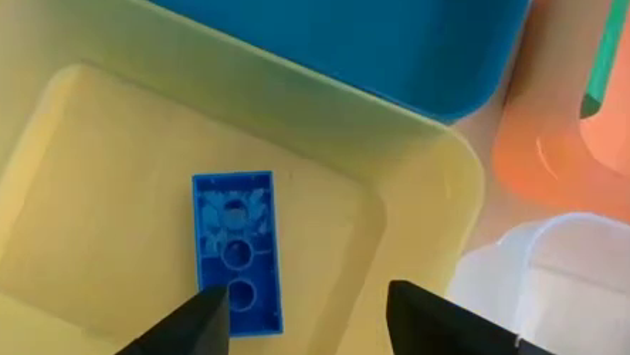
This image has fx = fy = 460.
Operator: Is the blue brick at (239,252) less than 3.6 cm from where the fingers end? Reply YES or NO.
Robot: NO
